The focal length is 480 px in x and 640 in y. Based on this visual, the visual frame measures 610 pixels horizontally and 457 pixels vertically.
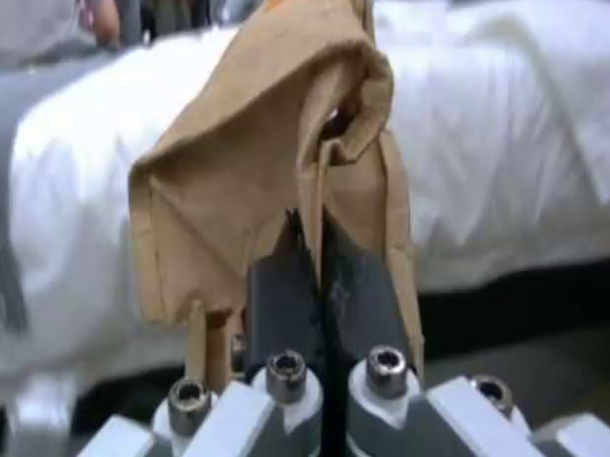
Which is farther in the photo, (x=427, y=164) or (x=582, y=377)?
(x=582, y=377)

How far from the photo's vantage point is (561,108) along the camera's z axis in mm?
681

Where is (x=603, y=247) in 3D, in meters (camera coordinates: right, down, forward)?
(0.446, 0.023, 0.763)

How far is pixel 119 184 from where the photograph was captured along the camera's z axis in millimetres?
565

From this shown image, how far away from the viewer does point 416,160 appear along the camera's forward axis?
657mm

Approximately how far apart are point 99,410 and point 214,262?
582 mm

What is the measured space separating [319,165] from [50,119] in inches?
22.58

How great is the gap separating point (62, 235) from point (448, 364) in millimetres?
609

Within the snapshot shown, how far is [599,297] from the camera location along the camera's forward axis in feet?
2.80

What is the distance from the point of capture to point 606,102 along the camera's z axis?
0.65 metres

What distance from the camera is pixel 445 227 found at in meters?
0.68

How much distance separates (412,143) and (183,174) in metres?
0.54

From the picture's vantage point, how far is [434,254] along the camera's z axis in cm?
69.5

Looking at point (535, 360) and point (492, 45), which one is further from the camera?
point (535, 360)

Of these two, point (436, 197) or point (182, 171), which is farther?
point (436, 197)

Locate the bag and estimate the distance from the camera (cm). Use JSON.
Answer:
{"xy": [260, 179], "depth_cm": 15.4}

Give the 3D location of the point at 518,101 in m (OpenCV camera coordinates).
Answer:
(0.289, -0.130, 0.687)

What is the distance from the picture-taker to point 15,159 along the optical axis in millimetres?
568
